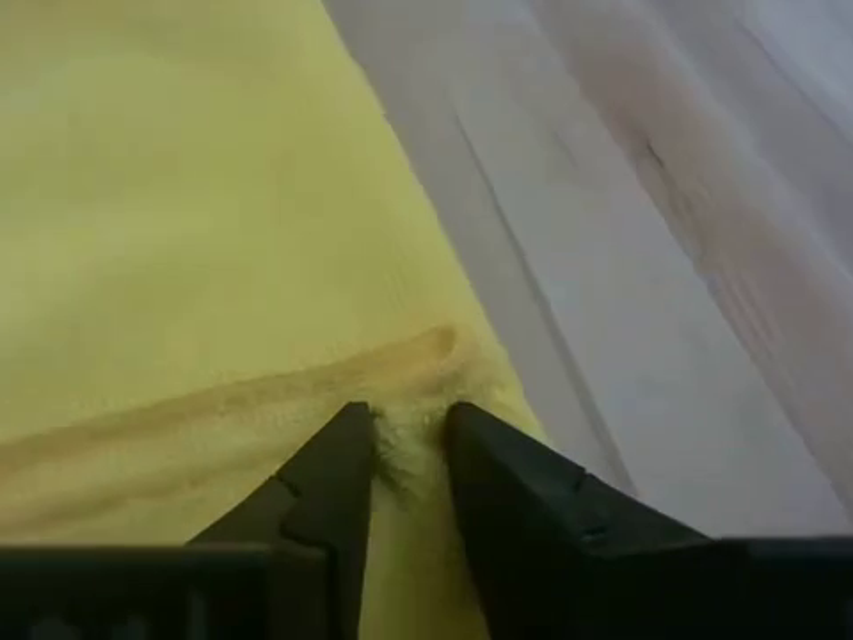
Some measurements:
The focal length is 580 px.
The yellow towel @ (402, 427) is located 0.2 cm from the end effector's fingertips.
